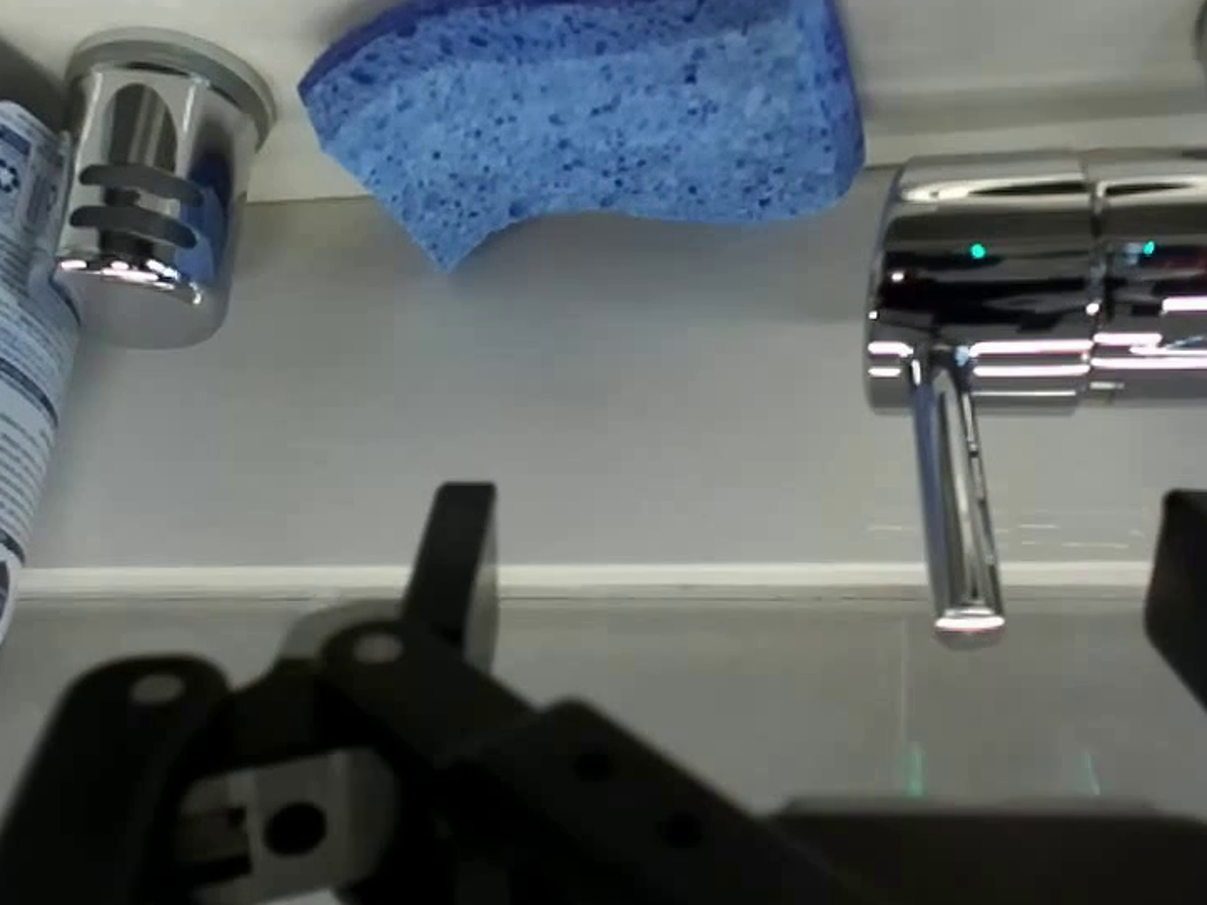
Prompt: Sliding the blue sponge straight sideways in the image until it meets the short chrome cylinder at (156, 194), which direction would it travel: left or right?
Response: Left

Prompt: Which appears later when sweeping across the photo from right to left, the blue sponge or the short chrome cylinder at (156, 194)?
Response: The short chrome cylinder

